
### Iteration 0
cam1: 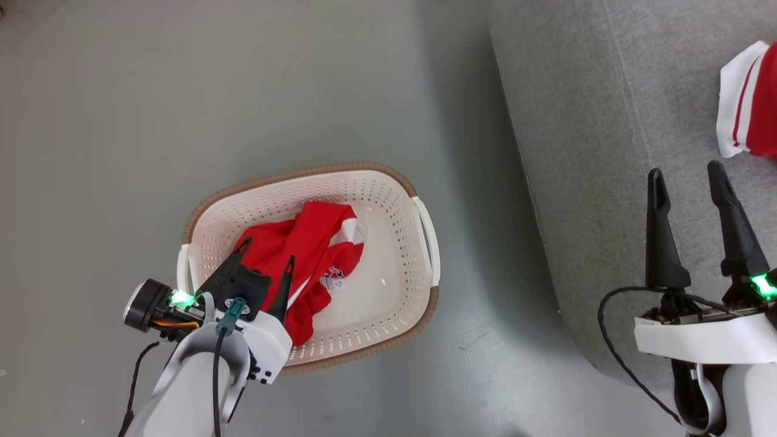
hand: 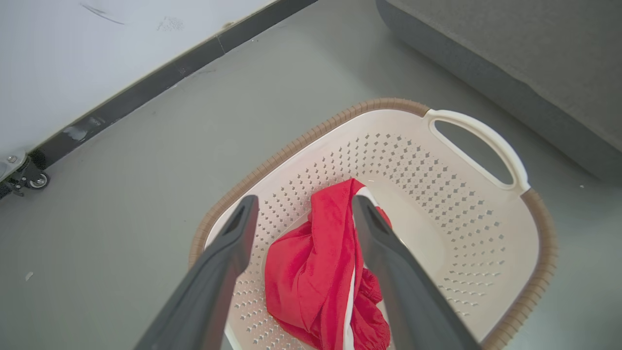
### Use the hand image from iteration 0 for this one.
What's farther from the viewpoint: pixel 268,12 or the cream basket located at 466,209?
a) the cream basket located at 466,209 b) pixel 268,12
b


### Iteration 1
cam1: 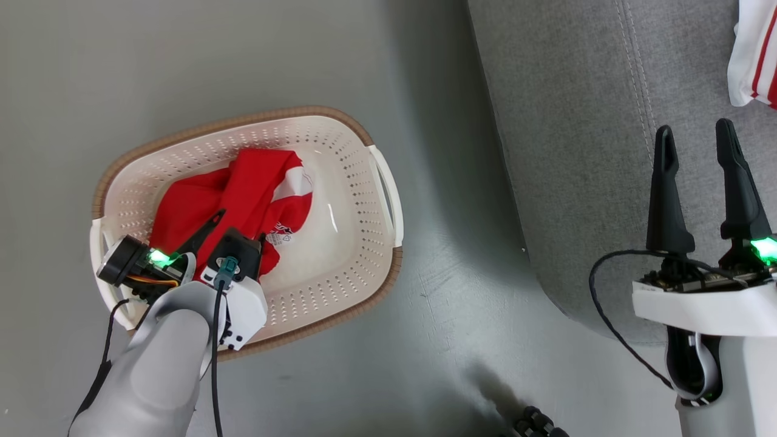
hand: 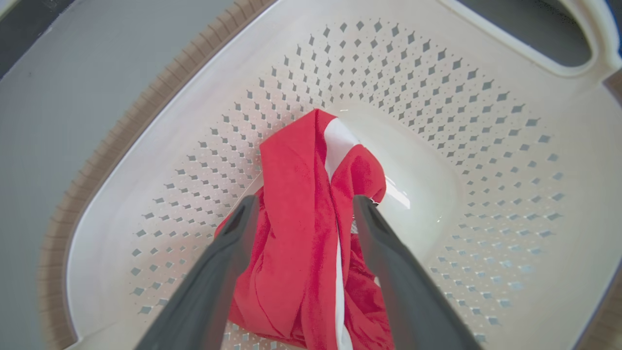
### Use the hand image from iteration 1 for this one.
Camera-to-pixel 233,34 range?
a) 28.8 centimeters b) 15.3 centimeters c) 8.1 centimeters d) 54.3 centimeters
b

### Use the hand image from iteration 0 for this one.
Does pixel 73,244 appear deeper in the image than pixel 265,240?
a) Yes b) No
a

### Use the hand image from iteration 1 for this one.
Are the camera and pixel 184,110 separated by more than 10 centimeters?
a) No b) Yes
b

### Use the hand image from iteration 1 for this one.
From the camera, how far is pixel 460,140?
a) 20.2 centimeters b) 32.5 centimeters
a

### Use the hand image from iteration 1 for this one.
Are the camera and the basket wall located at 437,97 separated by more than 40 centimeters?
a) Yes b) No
b

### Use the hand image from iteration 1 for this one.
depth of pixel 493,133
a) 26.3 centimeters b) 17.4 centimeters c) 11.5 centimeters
b

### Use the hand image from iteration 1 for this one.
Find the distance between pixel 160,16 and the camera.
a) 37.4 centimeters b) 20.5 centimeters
a

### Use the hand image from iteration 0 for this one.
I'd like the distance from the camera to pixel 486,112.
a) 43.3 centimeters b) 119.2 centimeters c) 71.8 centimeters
a

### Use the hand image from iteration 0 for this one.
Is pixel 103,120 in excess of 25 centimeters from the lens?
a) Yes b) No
a

